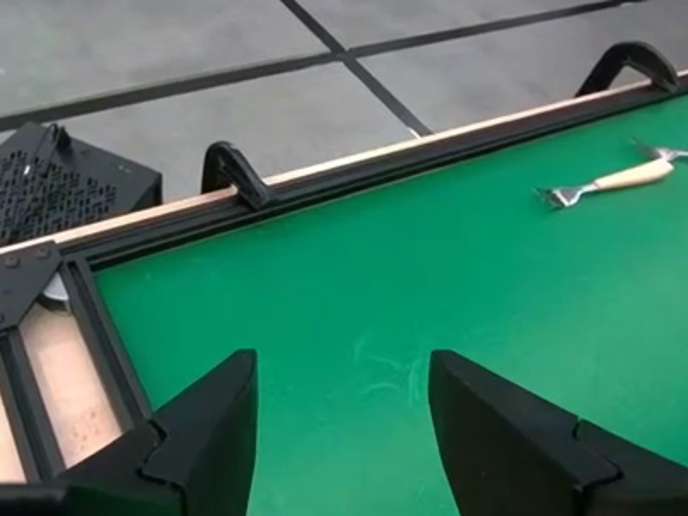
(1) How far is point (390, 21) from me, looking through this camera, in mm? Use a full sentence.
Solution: Seen from the camera, point (390, 21) lies at a depth of 2589 mm.
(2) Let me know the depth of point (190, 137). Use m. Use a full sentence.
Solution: In camera coordinates, point (190, 137) has a depth of 1.784 m.
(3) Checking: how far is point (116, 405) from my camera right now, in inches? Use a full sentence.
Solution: Point (116, 405) has a depth from the camera of 12.6 in.
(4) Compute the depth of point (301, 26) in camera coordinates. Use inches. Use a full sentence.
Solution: Along the camera's viewing axis, point (301, 26) is 94.1 in out.
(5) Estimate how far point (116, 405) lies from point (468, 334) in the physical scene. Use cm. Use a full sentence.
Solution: distance from point (468, 334) to point (116, 405) is roughly 26.3 cm
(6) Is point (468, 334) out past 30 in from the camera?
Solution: no
